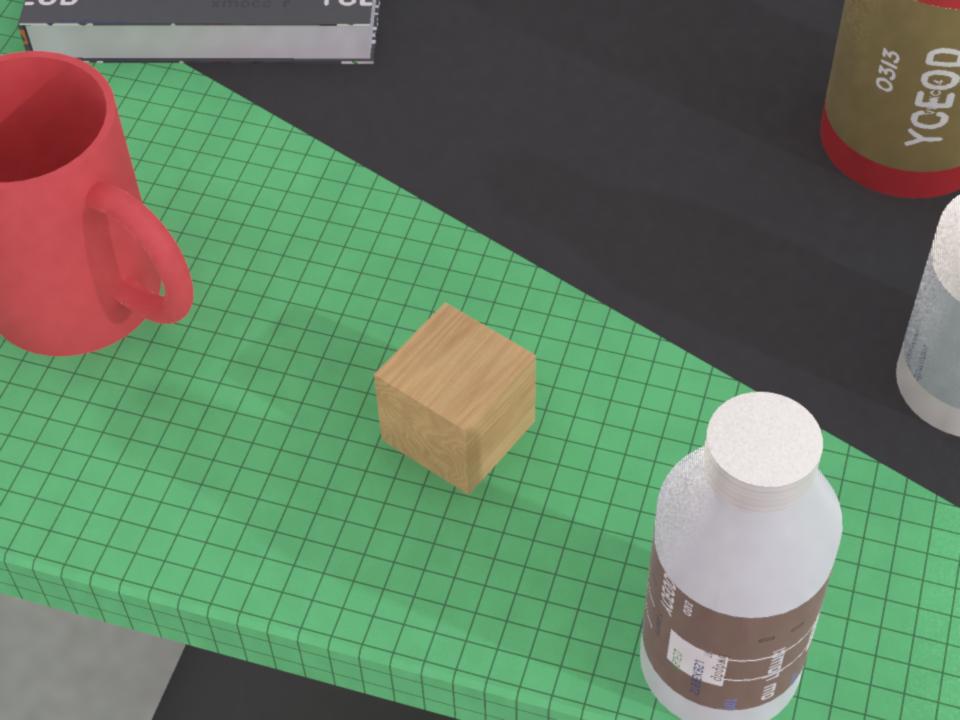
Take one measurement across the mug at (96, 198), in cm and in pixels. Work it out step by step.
Physical size: about 10.4 cm
Edge pixels: (96, 350), (97, 70)
Size in the image = sqrt((97 - 96)^2 + (350 - 70)^2) = 280 px
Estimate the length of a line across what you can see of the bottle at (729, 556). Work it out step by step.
Physical size: about 5.0 cm
Edge pixels: (652, 547), (831, 569)
Size in the image = sqrt((831 - 652)^2 + (569 - 547)^2) = 180 px
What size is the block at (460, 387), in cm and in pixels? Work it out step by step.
Physical size: about 5.4 cm
Edge pixels: (414, 460), (496, 332)
Size in the image = sqrt((496 - 414)^2 + (460 - 332)^2) = 152 px
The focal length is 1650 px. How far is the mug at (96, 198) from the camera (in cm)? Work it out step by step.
Distance from the camera = focal length * physical size / size in the image = 1650 * 10.4 / 280 = 61.3 cm
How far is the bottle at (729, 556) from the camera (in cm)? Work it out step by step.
Distance from the camera = focal length * physical size / size in the image = 1650 * 5.0 / 180 = 45.8 cm
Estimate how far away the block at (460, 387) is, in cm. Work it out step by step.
Distance from the camera = focal length * physical size / size in the image = 1650 * 5.4 / 152 = 58.6 cm
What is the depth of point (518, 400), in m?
0.56
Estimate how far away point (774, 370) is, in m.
0.60
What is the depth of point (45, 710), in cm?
129.8
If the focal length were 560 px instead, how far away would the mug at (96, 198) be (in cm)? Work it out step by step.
Distance from the camera = focal length * physical size / size in the image = 560 * 10.4 / 280 = 20.8 cm
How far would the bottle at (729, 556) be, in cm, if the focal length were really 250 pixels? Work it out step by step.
Distance from the camera = focal length * physical size / size in the image = 250 * 5.0 / 180 = 6.9 cm
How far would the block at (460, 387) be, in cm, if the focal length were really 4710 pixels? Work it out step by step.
Distance from the camera = focal length * physical size / size in the image = 4710 * 5.4 / 152 = 167.3 cm
